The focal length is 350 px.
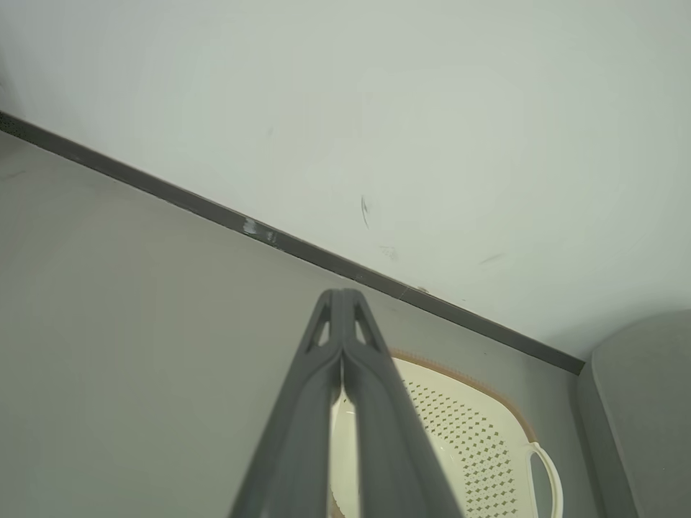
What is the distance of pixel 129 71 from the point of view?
555 millimetres

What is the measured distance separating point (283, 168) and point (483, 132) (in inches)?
12.97

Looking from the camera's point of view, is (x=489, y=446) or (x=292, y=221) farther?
(x=292, y=221)

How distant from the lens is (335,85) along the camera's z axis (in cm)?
50.1

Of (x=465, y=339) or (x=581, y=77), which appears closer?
(x=581, y=77)

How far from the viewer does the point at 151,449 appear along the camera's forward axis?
0.425 m

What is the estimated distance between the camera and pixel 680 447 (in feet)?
1.506

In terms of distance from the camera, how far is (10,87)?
622mm

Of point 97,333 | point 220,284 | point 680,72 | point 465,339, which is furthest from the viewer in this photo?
point 465,339

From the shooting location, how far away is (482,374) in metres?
0.672

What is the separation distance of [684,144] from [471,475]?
55.5 cm

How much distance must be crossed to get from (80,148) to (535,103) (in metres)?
0.821

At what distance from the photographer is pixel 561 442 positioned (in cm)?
62.9

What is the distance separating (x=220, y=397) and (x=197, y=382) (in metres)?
0.039

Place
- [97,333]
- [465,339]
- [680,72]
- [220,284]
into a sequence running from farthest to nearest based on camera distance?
[465,339]
[220,284]
[97,333]
[680,72]

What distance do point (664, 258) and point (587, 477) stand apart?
1.321 ft

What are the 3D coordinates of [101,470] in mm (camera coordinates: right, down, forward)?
(-280, 245, 393)

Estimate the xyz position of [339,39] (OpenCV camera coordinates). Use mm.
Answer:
(-7, -296, 459)

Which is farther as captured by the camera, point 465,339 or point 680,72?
point 465,339

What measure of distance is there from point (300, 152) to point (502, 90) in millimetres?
317

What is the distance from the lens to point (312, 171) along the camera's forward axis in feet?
1.978

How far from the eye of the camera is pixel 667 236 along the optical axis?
528 mm

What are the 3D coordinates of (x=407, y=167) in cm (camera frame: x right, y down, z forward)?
(10.0, -14.5, 55.9)
